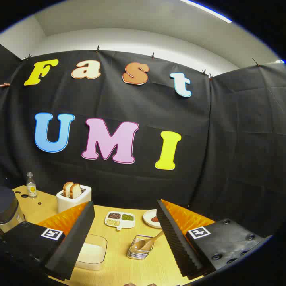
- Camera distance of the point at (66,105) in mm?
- About 731 millimeters.
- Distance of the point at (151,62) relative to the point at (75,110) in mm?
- It comes to 826 millimeters.
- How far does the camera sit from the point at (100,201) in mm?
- The point at (100,201) sits about 790 millimeters away.
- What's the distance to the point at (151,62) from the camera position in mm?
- It's roughly 947 millimeters from the lens.
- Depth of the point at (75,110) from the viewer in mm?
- Estimated at 752 millimeters.
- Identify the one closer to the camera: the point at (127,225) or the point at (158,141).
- The point at (127,225) is closest.
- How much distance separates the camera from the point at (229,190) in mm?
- Approximately 732 millimeters.
